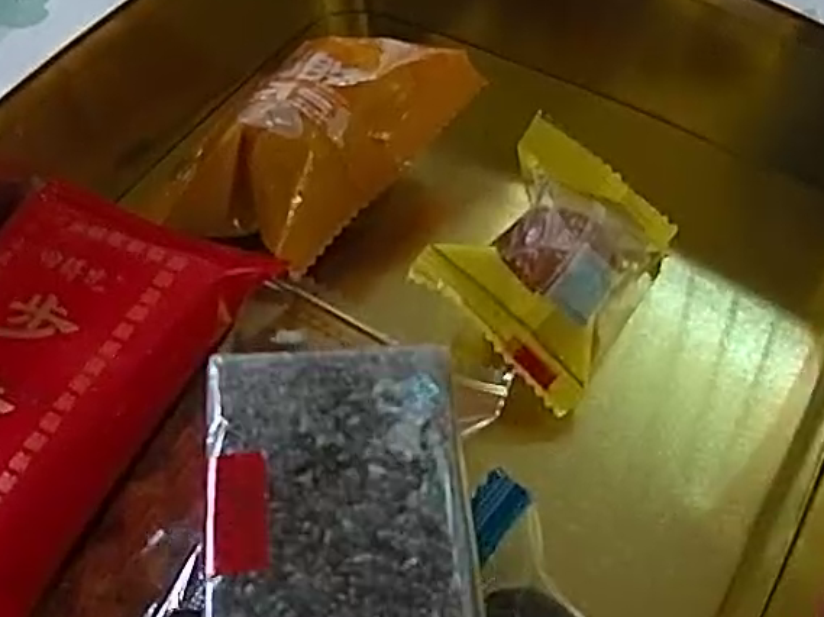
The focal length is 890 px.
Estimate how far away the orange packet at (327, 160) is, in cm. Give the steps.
Physical size ≈ 3.7 cm
Edge pixels: (252, 84), (370, 204)
Size in the image = √((370 - 252)² + (204 - 84)²) = 168 px
Depth = focal length · physical size / size in the image = 890 · 3.7 / 168 = 19.6 cm
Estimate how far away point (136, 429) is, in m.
0.156
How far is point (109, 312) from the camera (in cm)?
16.1
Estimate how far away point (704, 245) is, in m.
0.200
